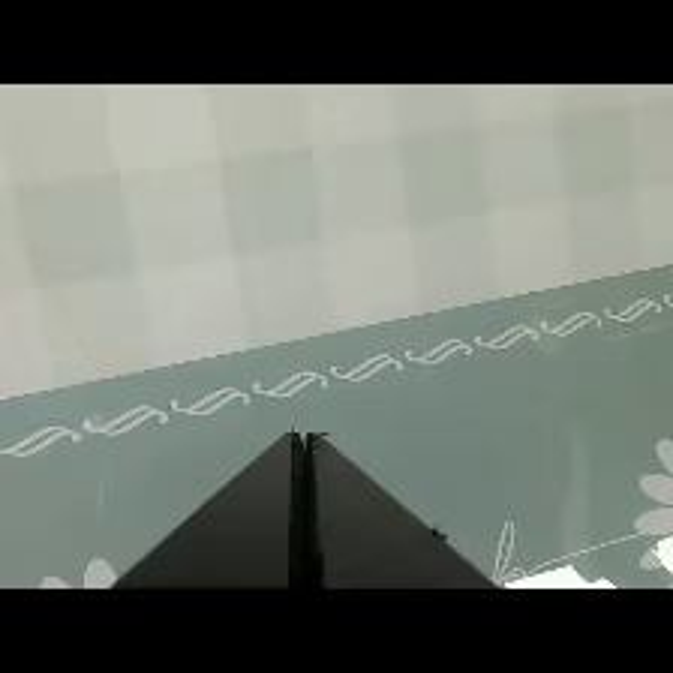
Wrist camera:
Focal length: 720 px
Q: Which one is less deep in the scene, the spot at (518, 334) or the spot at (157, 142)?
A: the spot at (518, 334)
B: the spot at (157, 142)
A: B: the spot at (157, 142)
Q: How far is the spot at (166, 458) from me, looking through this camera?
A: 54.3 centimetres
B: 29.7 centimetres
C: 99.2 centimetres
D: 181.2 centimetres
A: B: 29.7 centimetres
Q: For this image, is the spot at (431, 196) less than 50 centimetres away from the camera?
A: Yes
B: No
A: A: Yes
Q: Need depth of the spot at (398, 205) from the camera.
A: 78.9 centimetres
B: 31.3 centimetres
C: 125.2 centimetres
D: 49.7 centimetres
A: B: 31.3 centimetres
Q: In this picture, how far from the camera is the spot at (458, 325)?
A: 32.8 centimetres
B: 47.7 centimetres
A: A: 32.8 centimetres
